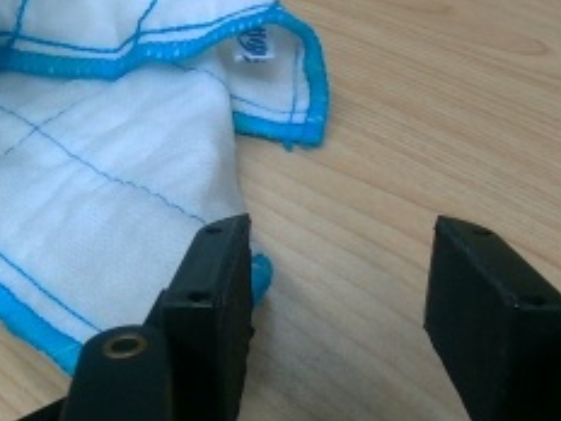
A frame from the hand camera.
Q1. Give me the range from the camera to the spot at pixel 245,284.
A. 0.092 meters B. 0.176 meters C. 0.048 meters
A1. A.

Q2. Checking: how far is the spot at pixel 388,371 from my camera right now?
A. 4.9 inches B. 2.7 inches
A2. A.

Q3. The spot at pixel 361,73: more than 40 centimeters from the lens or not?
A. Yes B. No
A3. B.

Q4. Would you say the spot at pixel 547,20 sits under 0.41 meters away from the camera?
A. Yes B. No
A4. A.

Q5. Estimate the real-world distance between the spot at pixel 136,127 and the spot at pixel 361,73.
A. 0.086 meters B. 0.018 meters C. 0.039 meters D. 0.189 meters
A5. A.

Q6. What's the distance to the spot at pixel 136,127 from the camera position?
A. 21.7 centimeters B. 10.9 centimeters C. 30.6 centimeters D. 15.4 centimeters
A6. D.

